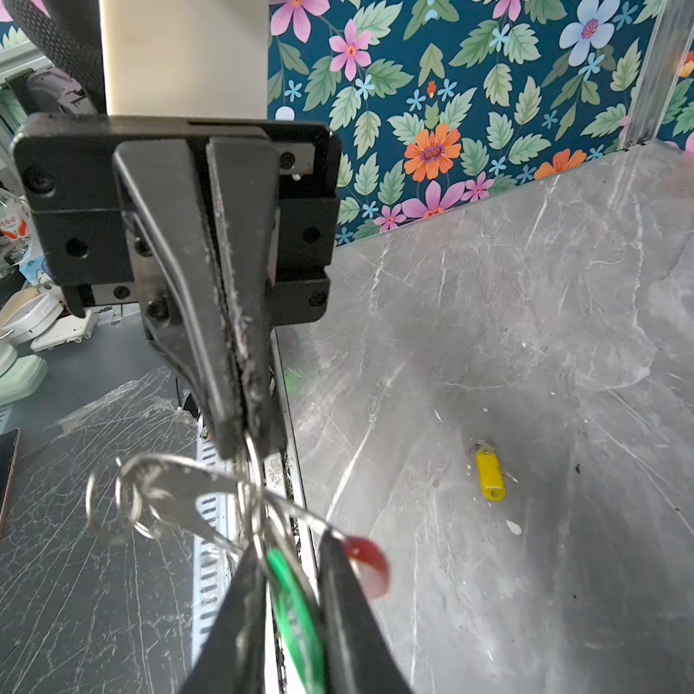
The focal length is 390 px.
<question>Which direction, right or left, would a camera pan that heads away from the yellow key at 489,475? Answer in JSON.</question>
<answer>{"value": "left"}</answer>
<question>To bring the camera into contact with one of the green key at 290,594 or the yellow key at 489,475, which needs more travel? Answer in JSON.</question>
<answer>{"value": "the yellow key"}</answer>
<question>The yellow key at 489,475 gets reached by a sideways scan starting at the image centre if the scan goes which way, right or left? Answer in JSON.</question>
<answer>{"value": "right"}</answer>
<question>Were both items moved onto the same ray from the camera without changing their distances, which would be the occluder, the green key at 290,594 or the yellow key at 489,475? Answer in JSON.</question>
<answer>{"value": "the green key"}</answer>
